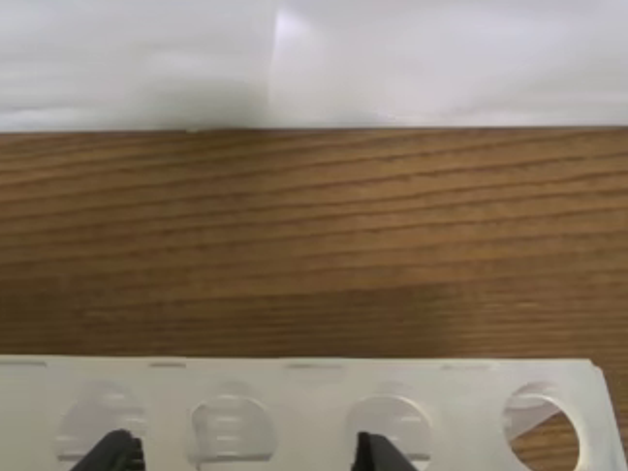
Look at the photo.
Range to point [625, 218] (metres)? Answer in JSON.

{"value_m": 0.279}

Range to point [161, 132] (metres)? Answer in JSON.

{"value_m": 0.274}

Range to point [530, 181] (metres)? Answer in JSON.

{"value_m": 0.284}

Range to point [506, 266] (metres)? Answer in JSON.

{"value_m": 0.260}

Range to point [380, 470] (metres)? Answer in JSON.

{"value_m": 0.083}

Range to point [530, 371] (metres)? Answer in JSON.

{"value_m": 0.130}

